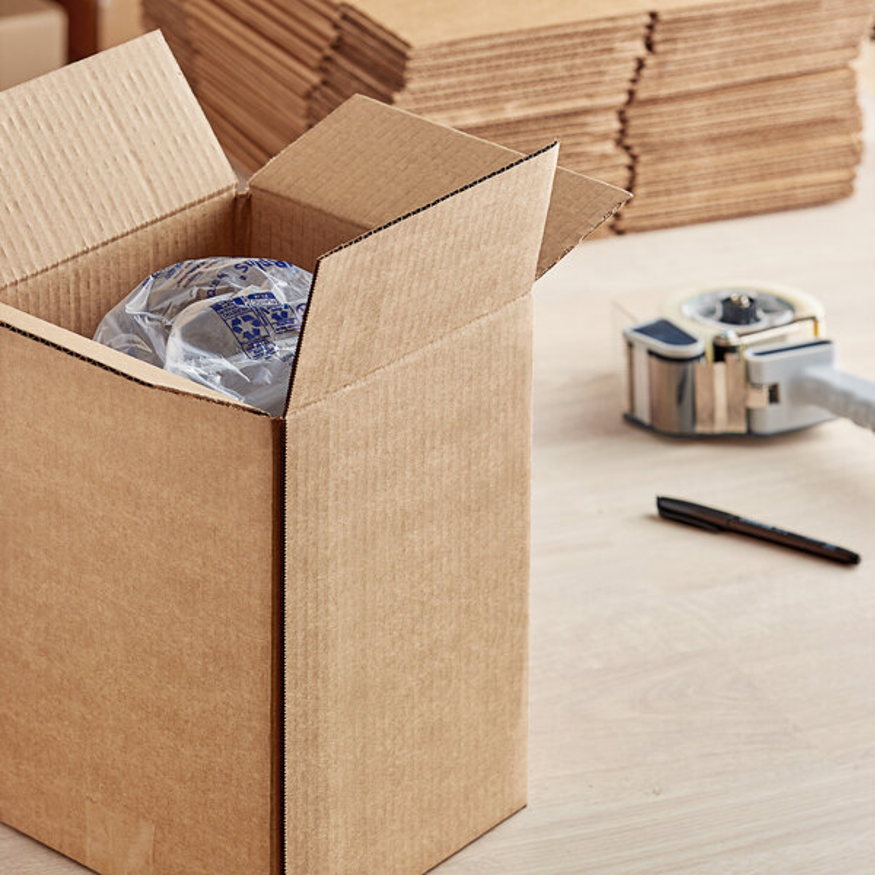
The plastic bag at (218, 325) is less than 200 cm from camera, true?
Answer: yes
